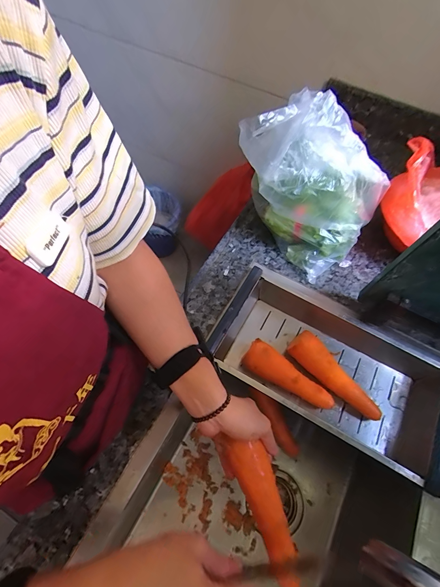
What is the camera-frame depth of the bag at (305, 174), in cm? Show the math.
Edge pixels: (247, 118), (341, 263)
Real span across the line of sight ≈ 28.7 cm
Span in the image = √((341 - 247)² + (263 - 118)²) = 173 px
Focal length ≈ 290 px
Distance = focal length × real span / span in the image = 290 × 28.7 / 173 = 48.1 cm
